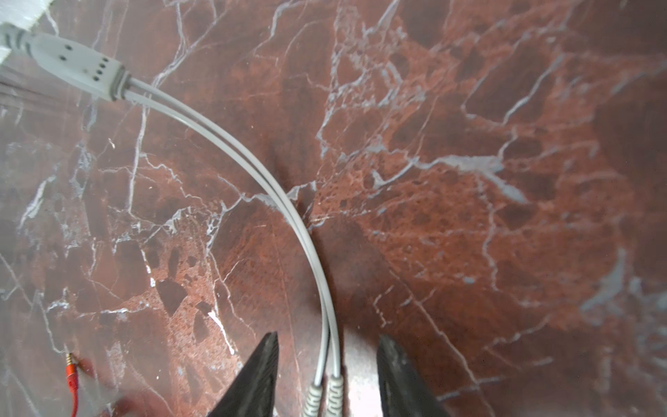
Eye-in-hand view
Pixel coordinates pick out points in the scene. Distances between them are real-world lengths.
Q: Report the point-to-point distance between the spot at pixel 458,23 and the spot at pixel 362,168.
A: 59 millimetres.
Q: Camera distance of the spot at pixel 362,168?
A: 101 millimetres.
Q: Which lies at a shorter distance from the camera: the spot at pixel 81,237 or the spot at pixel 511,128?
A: The spot at pixel 511,128.
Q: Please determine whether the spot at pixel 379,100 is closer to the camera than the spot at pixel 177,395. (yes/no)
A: Yes.
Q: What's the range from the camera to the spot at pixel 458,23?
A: 85 millimetres.
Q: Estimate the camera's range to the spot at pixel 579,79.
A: 71 millimetres.
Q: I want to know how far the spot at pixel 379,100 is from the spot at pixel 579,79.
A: 61 millimetres.
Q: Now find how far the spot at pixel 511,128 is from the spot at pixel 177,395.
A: 226 millimetres.
